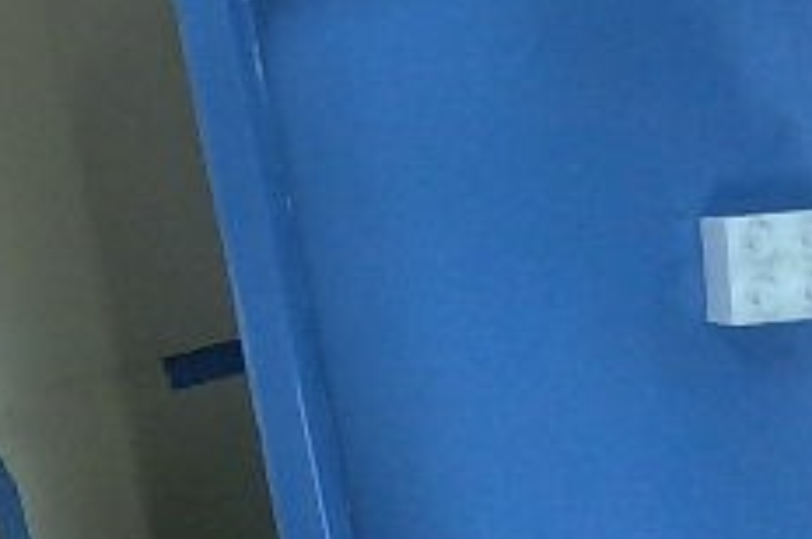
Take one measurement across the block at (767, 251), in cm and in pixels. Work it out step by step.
Physical span ≈ 3.2 cm
Edge pixels: (764, 213), (773, 321)
Span in the image = √((773 - 764)² + (321 - 213)²) = 108 px
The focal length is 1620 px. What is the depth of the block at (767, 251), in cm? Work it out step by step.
Distance from the camera = focal length · physical span / span in the image = 1620 · 3.2 / 108 = 48.0 cm
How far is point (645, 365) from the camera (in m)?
0.495
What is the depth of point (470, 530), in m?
0.493
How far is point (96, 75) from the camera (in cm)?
48.3
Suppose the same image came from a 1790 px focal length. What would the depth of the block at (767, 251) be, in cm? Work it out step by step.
Distance from the camera = focal length · physical span / span in the image = 1790 · 3.2 / 108 = 53.0 cm
